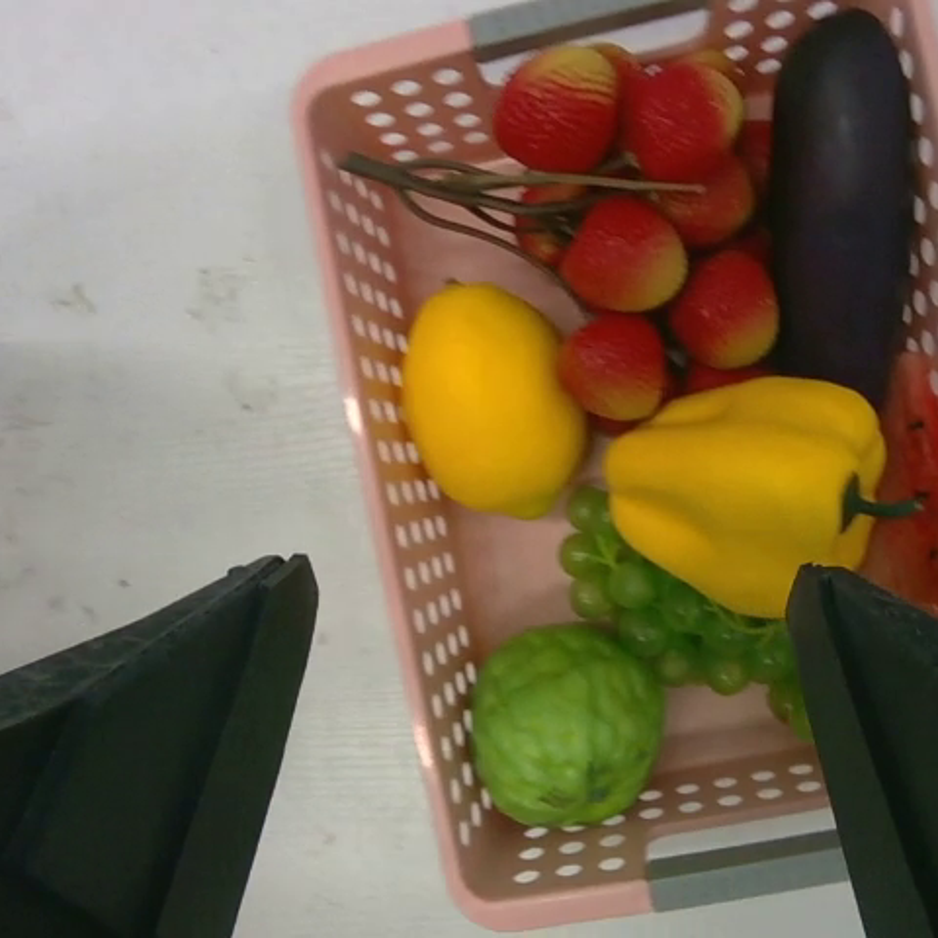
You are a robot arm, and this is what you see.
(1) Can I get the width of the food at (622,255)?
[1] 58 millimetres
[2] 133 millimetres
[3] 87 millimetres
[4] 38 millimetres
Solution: [4]
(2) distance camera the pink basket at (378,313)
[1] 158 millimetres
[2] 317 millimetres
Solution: [2]
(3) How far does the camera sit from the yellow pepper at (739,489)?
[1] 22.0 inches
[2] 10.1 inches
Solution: [2]
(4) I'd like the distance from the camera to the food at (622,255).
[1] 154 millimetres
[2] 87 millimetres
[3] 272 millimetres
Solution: [3]
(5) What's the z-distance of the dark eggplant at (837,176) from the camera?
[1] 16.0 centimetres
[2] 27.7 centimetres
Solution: [2]
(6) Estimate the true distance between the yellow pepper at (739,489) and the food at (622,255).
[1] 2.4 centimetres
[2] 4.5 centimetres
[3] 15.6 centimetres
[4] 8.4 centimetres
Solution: [4]
